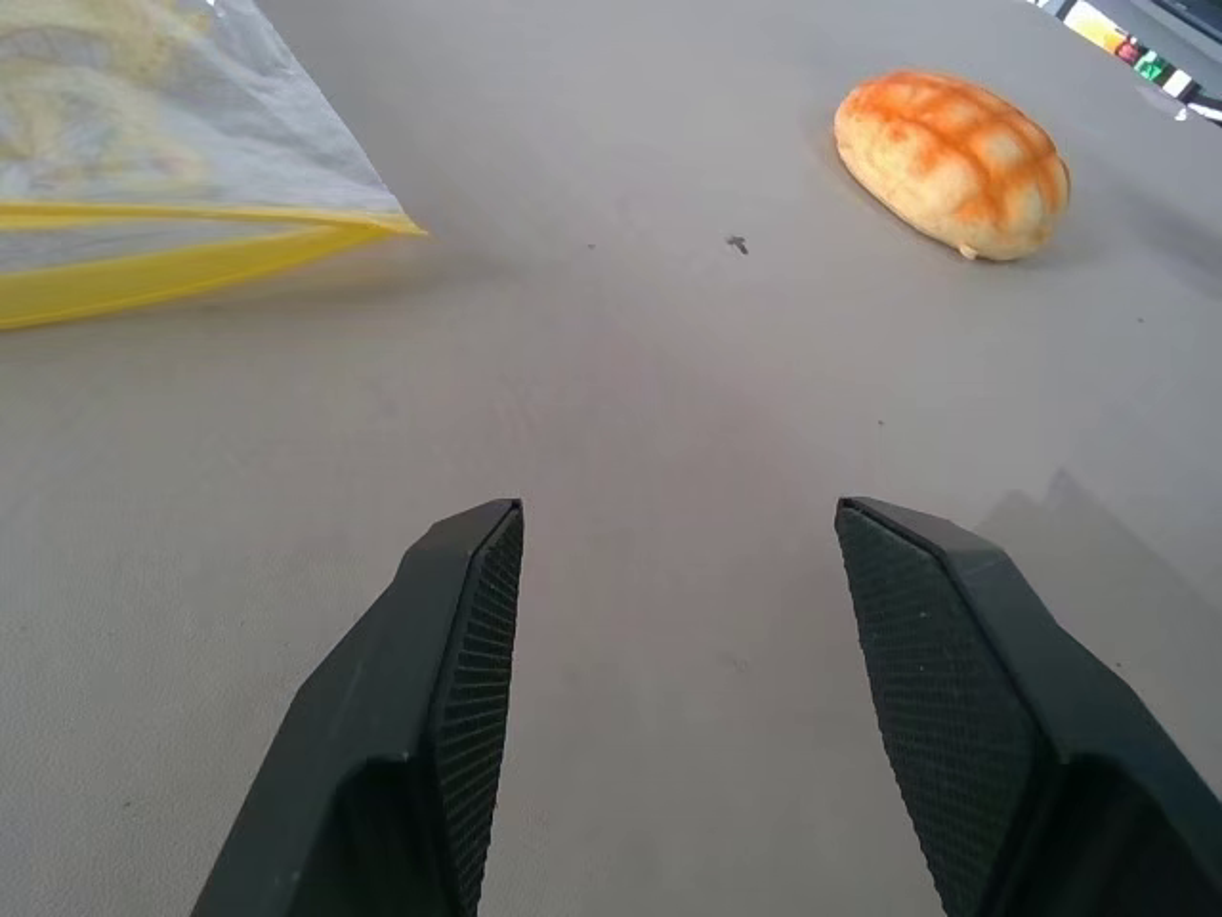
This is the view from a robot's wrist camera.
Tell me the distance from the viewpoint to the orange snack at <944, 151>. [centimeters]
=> About 27 cm.
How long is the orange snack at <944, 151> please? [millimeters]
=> 90 mm or so.
